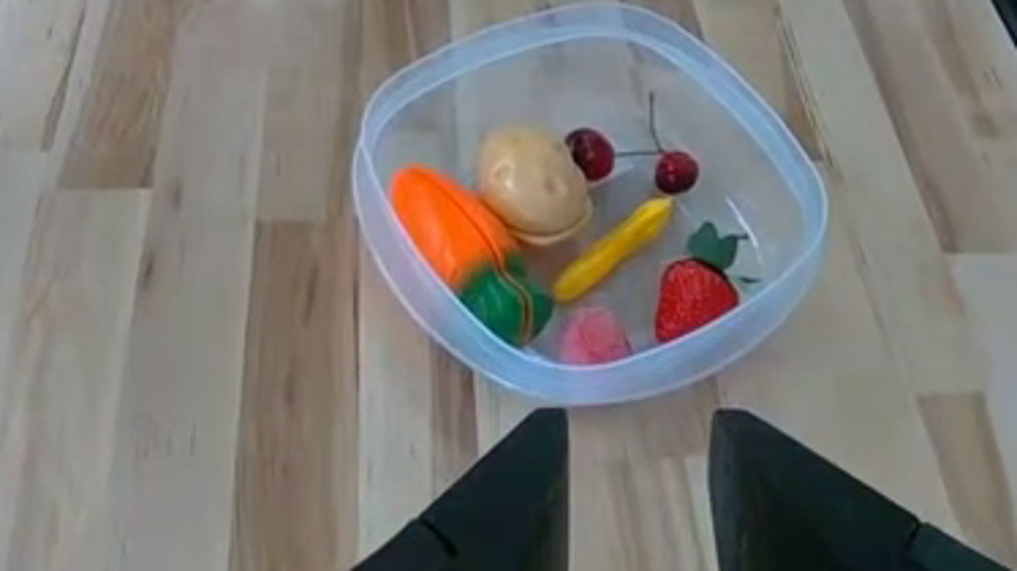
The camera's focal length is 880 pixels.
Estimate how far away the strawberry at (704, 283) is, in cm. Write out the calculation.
Physical size ≈ 3.0 cm
Edges: (661, 280), (734, 286)
Size in pixels = √((734 - 661)² + (286 - 280)²) = 73 px
Depth = focal length · physical size / size in pixels = 880 · 3.0 / 73 = 36.2 cm
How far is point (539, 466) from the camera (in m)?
0.088
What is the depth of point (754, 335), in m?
0.358
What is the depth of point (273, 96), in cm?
41.5
